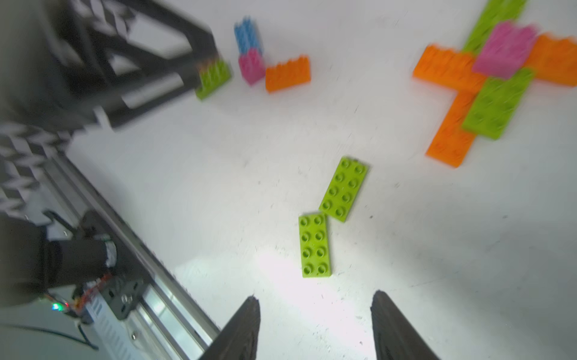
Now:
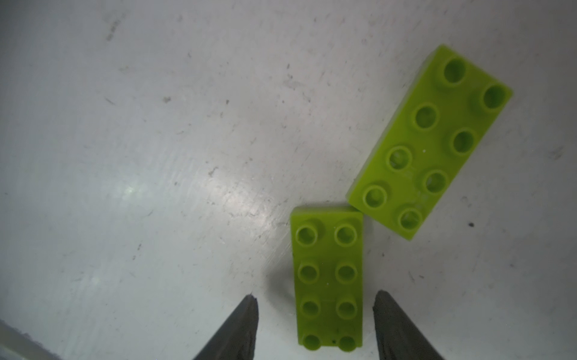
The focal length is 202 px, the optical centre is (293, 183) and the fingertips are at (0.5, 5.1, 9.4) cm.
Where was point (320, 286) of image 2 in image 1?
[309, 243]
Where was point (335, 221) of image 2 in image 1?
[313, 216]
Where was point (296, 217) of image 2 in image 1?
[300, 217]
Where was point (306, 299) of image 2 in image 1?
[304, 250]
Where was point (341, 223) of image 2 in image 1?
[315, 217]
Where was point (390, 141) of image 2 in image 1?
[330, 186]
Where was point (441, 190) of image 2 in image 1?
[348, 200]
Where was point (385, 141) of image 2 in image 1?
[328, 186]
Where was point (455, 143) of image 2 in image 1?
[349, 184]
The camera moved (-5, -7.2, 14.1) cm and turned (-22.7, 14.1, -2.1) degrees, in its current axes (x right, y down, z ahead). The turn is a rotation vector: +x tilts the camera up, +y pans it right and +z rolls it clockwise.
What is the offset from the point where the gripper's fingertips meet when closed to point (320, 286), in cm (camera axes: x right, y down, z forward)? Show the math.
Match in image 1: (309, 243)
Lens distortion: small
With the camera's turn undone = (309, 243) rotated by (22.7, -14.1, 2.1) degrees = (258, 161)
Disparity in y = 161 − 286 = -125 px
Pixels from centre = 161 − 183 = -22 px
Depth = (focal length × move down − pixels from centre × move ahead) ÷ disparity = (202 × (-7.2) − (-22) × 14.1) ÷ (-125) = (-1454.4 − (-310.2)) ÷ (-125) = -1144.2 ÷ (-125) = 9.2 cm
Right of the camera ≈ 1.2 cm
Down from the camera ≈ 4.3 cm
Offset = (right, down, depth) − fingertips = (1.2, 4.3, 9.2) − (0.5, 5.1, 9.4) = (0.7, -0.8, -0.2) cm
Is that point where the fingertips would close? yes
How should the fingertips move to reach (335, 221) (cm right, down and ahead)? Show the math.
Match in image 1: (313, 216)
Lens distortion: small
With the camera's turn undone = (313, 216) rotated by (22.7, -14.1, 2.1) degrees = (263, 134)
Disparity in y = 134 − 221 = -87 px
Pixels from centre = 134 − 183 = -49 px
Depth = (focal length × move down − pixels from centre × move ahead) ÷ disparity = (202 × (-7.2) − (-49) × 14.1) ÷ (-87) = (-1454.4 − (-690.9)) ÷ (-87) = -763.5 ÷ (-87) = 8.8 cm
Right of the camera = (x − centre x) × depth ÷ focal length = (335 − 293) × 8.8 ÷ 202 = 1.8 cm
Down from the camera = (y − centre y) × depth ÷ focal length = (221 − 183) × 8.8 ÷ 202 = 1.7 cm
Offset = (right, down, depth) − fingertips = (1.8, 1.7, 8.8) − (0.5, 5.1, 9.4) = (1.3, -3.4, -0.6) cm
Is that point where the fingertips would close? no
